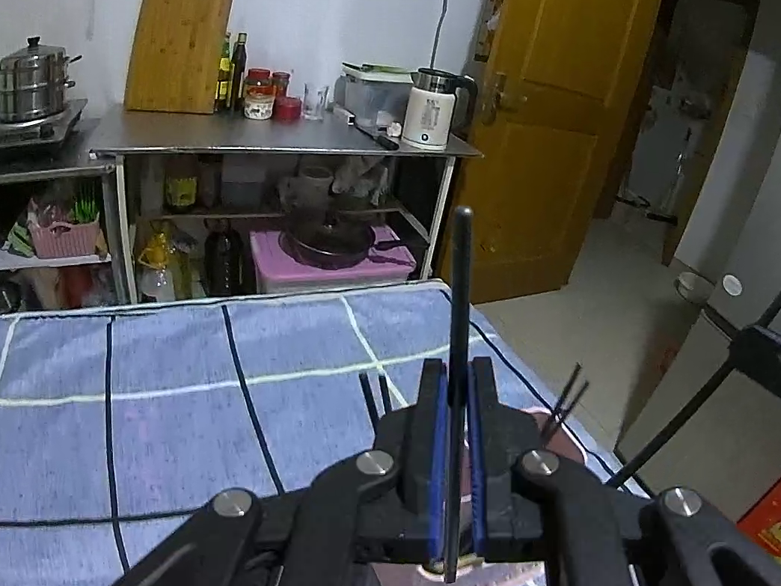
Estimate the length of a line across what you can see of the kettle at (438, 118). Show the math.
Real size ≈ 24.0 cm
Edges: (432, 149), (448, 72)
Size in the image = √((448 - 432)² + (149 - 72)²) = 79 px
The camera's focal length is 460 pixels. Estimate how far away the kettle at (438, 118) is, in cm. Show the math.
Depth = focal length · real size / size in the image = 460 · 24.0 / 79 = 139.7 cm
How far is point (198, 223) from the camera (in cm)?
145.5
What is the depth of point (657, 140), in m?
3.54
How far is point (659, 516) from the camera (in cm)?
6.0
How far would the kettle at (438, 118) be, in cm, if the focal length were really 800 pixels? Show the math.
Depth = focal length · real size / size in the image = 800 · 24.0 / 79 = 243.0 cm
